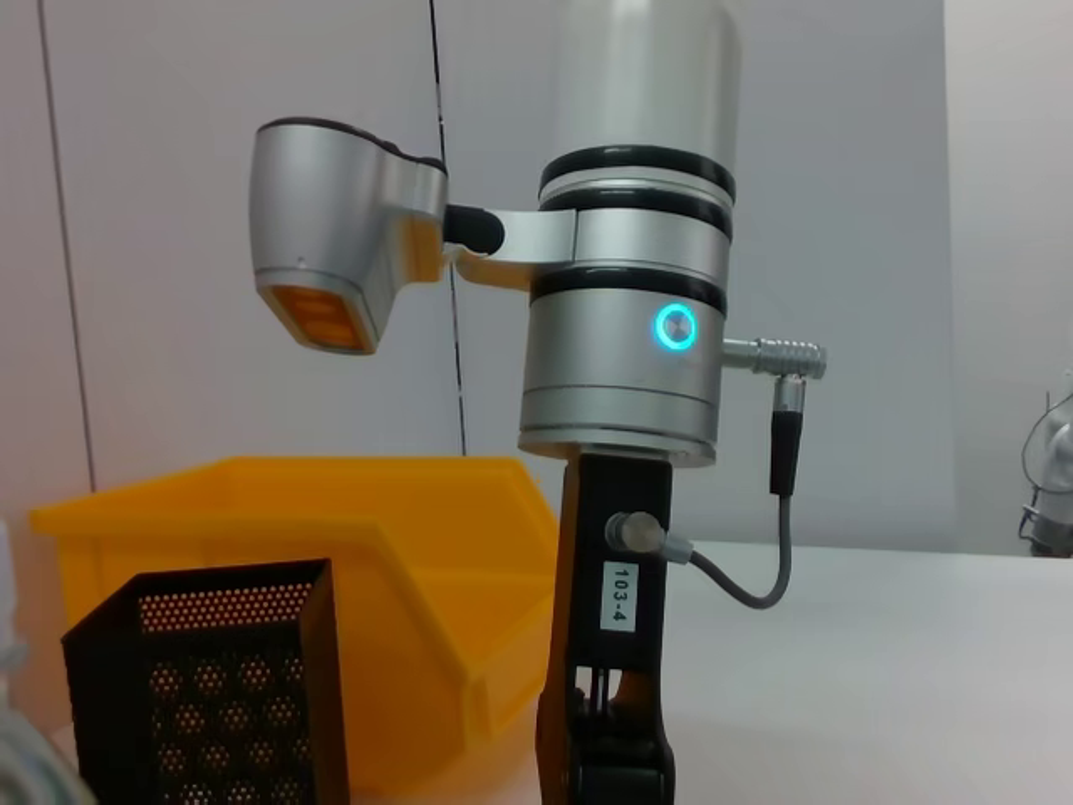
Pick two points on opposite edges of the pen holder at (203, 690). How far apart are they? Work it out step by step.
True size: about 9.1 cm
Edge pixels: (70, 701), (341, 679)
Apparent size = sqrt((341 - 70)^2 + (701 - 679)^2) = 272 px
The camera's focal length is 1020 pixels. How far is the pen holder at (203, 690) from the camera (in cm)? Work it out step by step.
Depth = focal length * true size / apparent size = 1020 * 9.1 / 272 = 34.1 cm
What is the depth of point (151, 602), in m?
0.375
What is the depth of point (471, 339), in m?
0.881
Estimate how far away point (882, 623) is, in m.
0.593
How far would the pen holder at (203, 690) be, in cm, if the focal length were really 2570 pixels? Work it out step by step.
Depth = focal length * true size / apparent size = 2570 * 9.1 / 272 = 86.0 cm
